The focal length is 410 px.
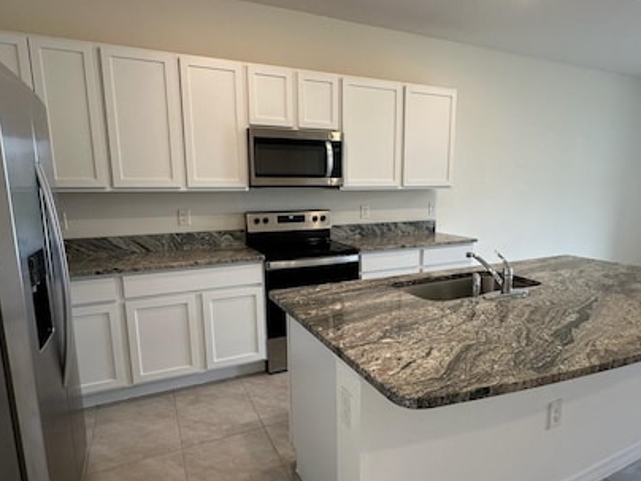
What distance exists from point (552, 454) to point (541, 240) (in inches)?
143

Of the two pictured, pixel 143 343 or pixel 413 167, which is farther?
pixel 413 167

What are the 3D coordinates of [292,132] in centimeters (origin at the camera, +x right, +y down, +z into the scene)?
(-19, -77, 304)

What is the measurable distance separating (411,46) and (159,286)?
9.68ft

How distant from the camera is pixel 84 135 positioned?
262cm

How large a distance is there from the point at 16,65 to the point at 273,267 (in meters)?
1.83

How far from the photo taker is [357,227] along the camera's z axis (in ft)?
12.2

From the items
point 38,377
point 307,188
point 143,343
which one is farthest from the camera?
point 307,188

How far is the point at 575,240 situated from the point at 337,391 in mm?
4812

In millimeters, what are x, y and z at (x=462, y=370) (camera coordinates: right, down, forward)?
(386, 353, 1078)

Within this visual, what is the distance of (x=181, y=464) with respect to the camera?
2.12m

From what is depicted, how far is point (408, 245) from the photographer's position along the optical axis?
3326mm

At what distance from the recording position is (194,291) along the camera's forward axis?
2742 mm

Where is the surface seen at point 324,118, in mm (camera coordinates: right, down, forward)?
(45, -912, 3175)

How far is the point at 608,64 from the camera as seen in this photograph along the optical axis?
4.54 meters

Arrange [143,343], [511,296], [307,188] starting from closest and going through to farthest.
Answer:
[511,296] < [143,343] < [307,188]

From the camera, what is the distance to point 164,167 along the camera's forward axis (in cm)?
282

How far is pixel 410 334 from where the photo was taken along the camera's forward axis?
1.36m

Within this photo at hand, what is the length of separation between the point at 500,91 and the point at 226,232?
3.14 meters

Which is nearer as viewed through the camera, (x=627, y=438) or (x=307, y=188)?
(x=627, y=438)

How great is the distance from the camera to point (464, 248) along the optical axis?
358cm

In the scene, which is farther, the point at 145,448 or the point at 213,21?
the point at 213,21

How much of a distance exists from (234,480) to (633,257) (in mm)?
6198
